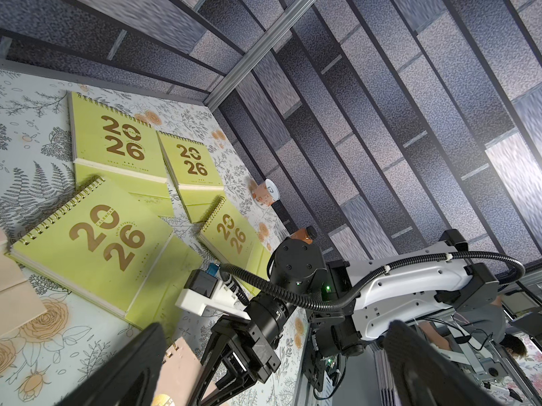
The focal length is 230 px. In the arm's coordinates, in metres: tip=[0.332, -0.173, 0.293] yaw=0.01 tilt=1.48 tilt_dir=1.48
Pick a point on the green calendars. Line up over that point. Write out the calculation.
Green calendars: at (100, 238)
Spot straight below the gripper: below the image
Error right in the image ≈ -0.076 m
Error up in the image ≈ 0.183 m
Image right, in the arm's axes = (cos(yaw), sin(yaw)) = (cos(0.01), sin(0.01)) = (1.000, 0.010)
Image up, in the arm's axes = (-sin(yaw), cos(yaw)) = (-0.010, 1.000)
Move = error right · image right + error up · image up = -0.076 · (1.000, 0.010) + 0.183 · (-0.010, 1.000) = (-0.078, 0.182) m
Goal = tip + move = (0.332, -0.173) + (-0.078, 0.182) = (0.254, 0.009) m
Length of the move = √((-0.078)² + 0.182²) = 0.198 m
Lined up to begin with (within 0.02 m)? 0.198 ≥ 0.02, so no
